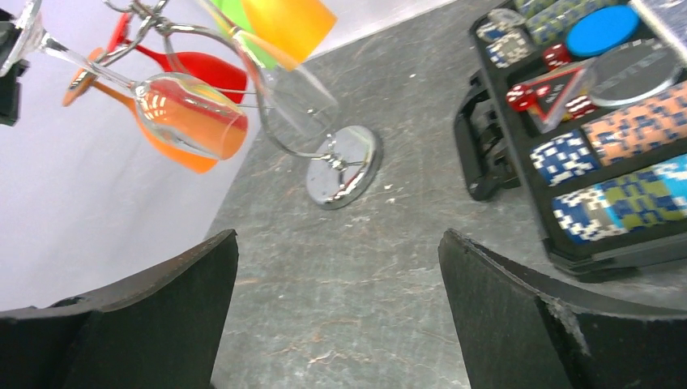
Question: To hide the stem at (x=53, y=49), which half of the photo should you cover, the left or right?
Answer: left

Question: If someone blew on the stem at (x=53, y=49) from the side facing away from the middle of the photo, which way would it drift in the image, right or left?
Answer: right

